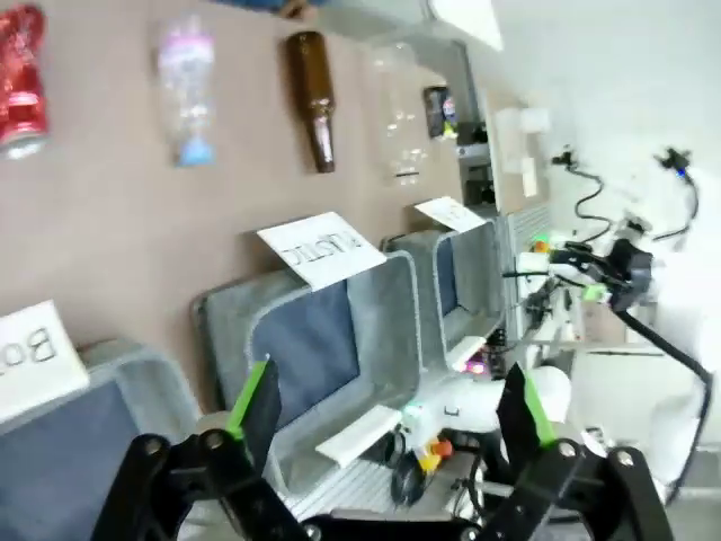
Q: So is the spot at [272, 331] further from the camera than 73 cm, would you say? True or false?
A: False.
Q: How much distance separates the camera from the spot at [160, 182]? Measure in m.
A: About 0.367 m from the camera.
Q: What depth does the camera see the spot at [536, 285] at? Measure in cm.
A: 181.0 cm from the camera.
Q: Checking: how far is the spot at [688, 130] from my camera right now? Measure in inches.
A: Around 86.1 in.
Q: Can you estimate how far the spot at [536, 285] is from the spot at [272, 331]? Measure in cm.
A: Around 163.8 cm, point to point.
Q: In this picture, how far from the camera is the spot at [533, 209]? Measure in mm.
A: It's about 2084 mm away.
